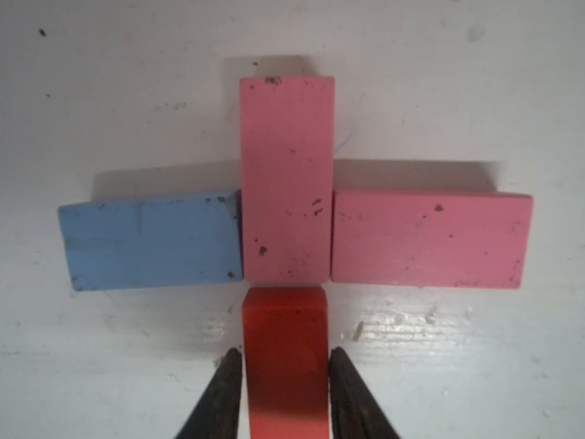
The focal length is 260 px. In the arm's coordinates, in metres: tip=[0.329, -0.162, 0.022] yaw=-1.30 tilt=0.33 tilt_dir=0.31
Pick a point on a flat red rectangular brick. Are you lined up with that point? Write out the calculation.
Flat red rectangular brick: at (285, 320)
Spot straight below the gripper: (283, 360)
Gap right in the image ≈ 0.001 m
Gap up in the image ≈ 0.018 m
Image right, in the arm's axes = (cos(yaw), sin(yaw)) = (cos(-1.30), sin(-1.30)) = (0.267, -0.964)
Image up, in the arm's axes = (-sin(yaw), cos(yaw)) = (0.964, 0.267)
Move = gap right × image right + gap up × image up = 0.001 × (0.267, -0.964) + 0.018 × (0.964, 0.267) = (0.018, 0.004) m
New position = tip + move = (0.329, -0.162) + (0.018, 0.004) = (0.347, -0.158) m
Length of the move = √(0.018² + 0.004²) = 0.018 m
Lined up (within 0.02 m)? 0.018 < 0.02, so yes
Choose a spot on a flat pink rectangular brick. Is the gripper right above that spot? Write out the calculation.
Flat pink rectangular brick: at (285, 176)
Spot straight below the gripper: (283, 360)
Gap right in the image ≈ 0.002 m
Gap up in the image ≈ 0.062 m
Image right, in the arm's axes = (cos(yaw), sin(yaw)) = (cos(-1.30), sin(-1.30)) = (0.267, -0.964)
Image up, in the arm's axes = (-sin(yaw), cos(yaw)) = (0.964, 0.267)
Move = gap right × image right + gap up × image up = 0.002 × (0.267, -0.964) + 0.062 × (0.964, 0.267) = (0.060, 0.015) m
New position = tip + move = (0.329, -0.162) + (0.060, 0.015) = (0.389, -0.147) m
Length of the move = √(0.060² + 0.015²) = 0.062 m
Lined up (within 0.02 m)? 0.062 ≥ 0.02, so no
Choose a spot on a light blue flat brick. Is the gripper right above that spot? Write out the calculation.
Light blue flat brick: at (151, 241)
Spot straight below the gripper: (283, 360)
Gap right in the image ≈ -0.043 m
Gap up in the image ≈ 0.043 m
Image right, in the arm's axes = (cos(yaw), sin(yaw)) = (cos(-1.30), sin(-1.30)) = (0.267, -0.964)
Image up, in the arm's axes = (-sin(yaw), cos(yaw)) = (0.964, 0.267)
Move = gap right × image right + gap up × image up = -0.043 × (0.267, -0.964) + 0.043 × (0.964, 0.267) = (0.030, 0.053) m
New position = tip + move = (0.329, -0.162) + (0.030, 0.053) = (0.359, -0.109) m
Length of the move = √(0.030² + 0.053²) = 0.061 m
Lined up (within 0.02 m)? 0.061 ≥ 0.02, so no
